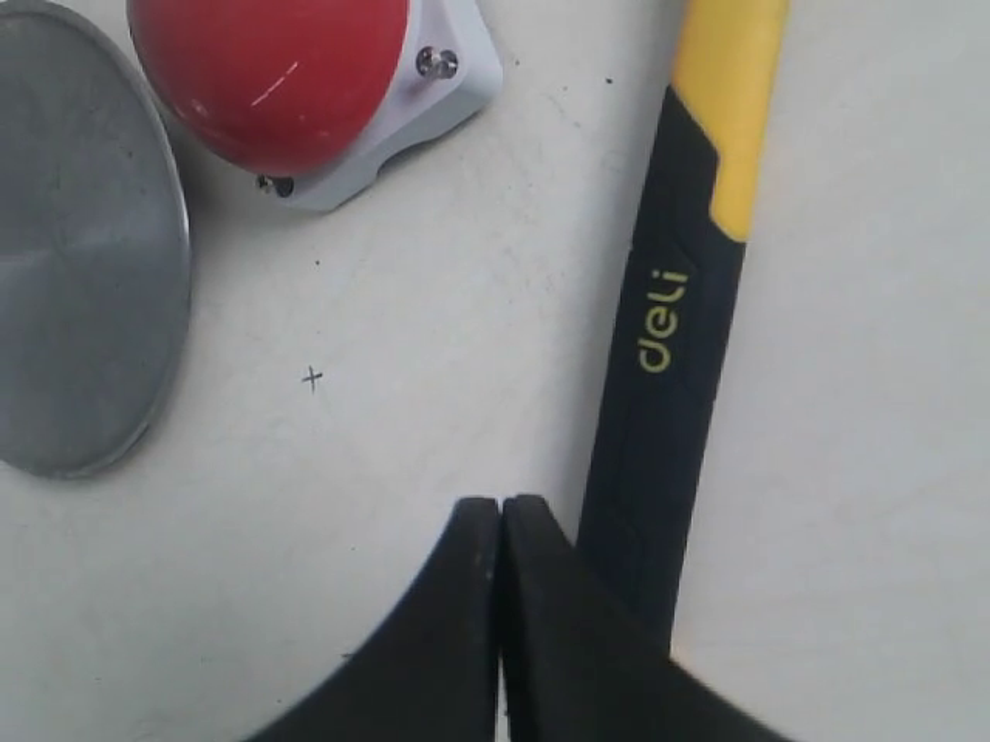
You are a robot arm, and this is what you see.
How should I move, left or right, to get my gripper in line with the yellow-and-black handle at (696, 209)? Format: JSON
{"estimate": "right"}

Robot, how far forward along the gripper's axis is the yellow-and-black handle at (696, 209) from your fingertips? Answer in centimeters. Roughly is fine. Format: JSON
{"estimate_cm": 9}

